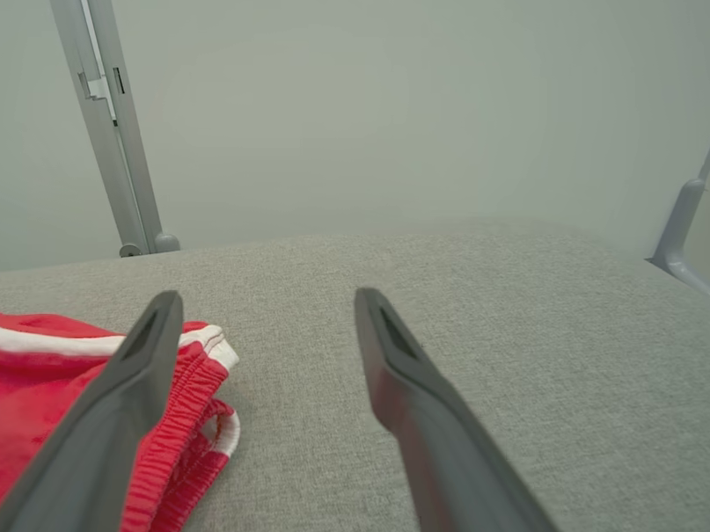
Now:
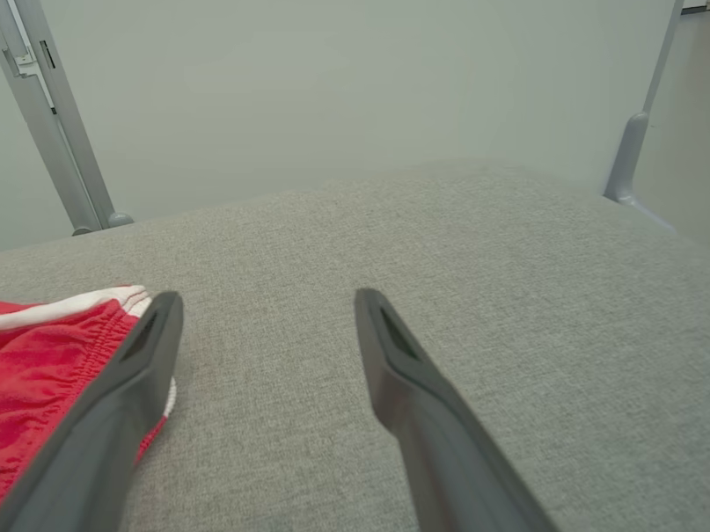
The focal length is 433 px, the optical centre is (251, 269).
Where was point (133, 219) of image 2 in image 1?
[180, 241]
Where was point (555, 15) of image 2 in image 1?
[616, 77]
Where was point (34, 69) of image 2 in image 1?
[105, 93]
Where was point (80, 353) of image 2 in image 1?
hidden
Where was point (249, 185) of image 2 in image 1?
[294, 218]
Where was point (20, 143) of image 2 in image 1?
[82, 160]
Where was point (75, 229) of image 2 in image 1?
[123, 246]
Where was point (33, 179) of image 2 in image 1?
[90, 195]
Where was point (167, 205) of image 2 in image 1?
[212, 230]
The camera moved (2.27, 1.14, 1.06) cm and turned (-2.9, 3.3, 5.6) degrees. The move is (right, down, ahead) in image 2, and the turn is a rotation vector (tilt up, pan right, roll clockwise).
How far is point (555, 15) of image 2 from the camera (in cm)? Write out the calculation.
In image 1: (616, 77)
Lens distortion: too large to triangulate
Depth by eye ≈ 64.4 cm
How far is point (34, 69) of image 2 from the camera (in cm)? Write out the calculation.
In image 1: (105, 93)
Lens distortion: small
Without the rotation = (105, 93) rotated by (2.9, -3.3, -5.6) degrees = (55, 80)
Shift in x = 55 - 34 = 21 px
Pixels from centre = 55 - 251 = -196 px
Depth = (focal length · move right - pixels from centre · move ahead) / shift = (433 · 2.27 - (-196) · 1.06) / 21 = (982.91 - (-207.76)) / 21 = 1190.67 / 21 = 56.7 cm
